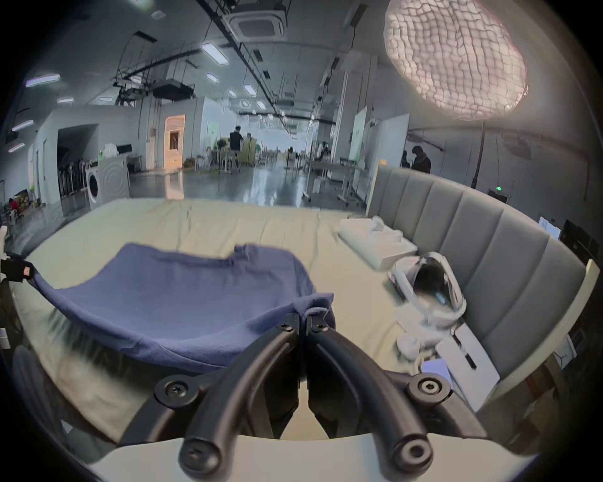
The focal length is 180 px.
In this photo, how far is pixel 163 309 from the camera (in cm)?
29.9

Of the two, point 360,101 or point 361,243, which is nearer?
point 361,243

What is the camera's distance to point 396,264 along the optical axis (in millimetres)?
499

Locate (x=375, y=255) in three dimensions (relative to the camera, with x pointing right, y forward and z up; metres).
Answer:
(0.252, 0.574, -0.049)

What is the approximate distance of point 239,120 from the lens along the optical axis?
592.9 centimetres

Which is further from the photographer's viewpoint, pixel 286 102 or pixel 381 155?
pixel 286 102

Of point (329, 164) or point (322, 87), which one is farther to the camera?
point (322, 87)

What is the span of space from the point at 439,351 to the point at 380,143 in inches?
139.73

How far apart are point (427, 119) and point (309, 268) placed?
8058mm

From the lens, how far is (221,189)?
3.36 m

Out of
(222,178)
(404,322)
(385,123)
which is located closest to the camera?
(404,322)

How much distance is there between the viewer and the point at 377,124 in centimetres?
299.6

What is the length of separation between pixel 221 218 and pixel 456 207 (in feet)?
3.05

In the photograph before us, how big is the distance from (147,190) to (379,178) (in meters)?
4.44

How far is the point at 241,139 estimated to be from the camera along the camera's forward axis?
18.231ft

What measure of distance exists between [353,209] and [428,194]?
2.64m

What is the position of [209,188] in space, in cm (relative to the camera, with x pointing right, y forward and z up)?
(-189.6, 330.9, 109.8)

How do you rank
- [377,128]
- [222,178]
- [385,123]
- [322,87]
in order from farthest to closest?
[322,87] > [222,178] > [377,128] > [385,123]

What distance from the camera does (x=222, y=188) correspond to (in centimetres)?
336.6

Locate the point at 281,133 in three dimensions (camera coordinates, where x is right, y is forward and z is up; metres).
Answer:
(-0.752, 6.123, 4.169)

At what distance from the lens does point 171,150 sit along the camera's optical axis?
5.43 m

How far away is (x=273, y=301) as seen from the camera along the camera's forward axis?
1.291 feet

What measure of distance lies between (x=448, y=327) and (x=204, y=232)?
2.773 feet
